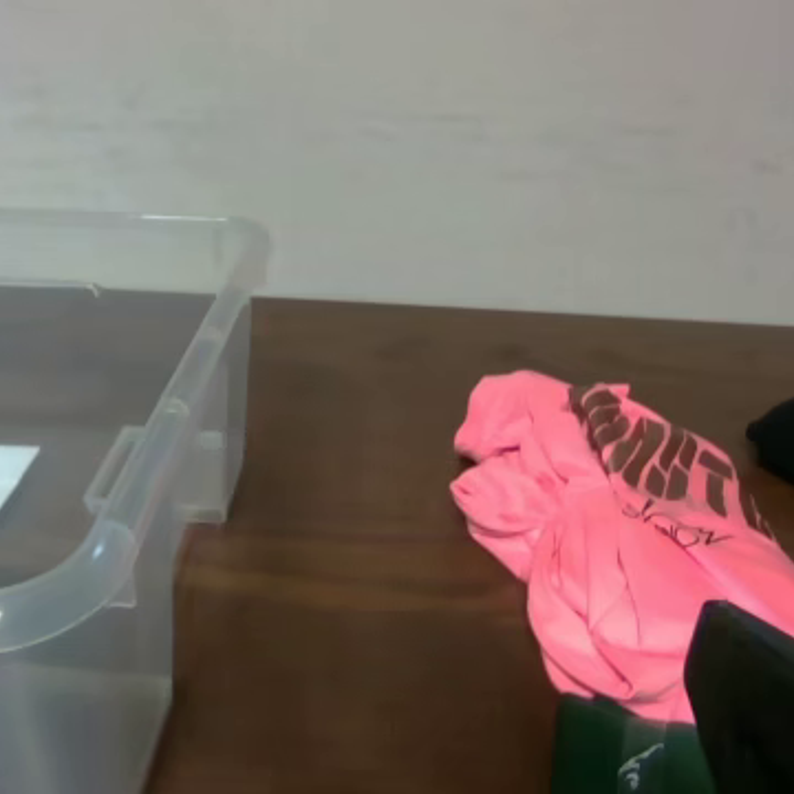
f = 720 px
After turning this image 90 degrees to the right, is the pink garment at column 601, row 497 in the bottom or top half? bottom
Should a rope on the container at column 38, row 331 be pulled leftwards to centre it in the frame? no
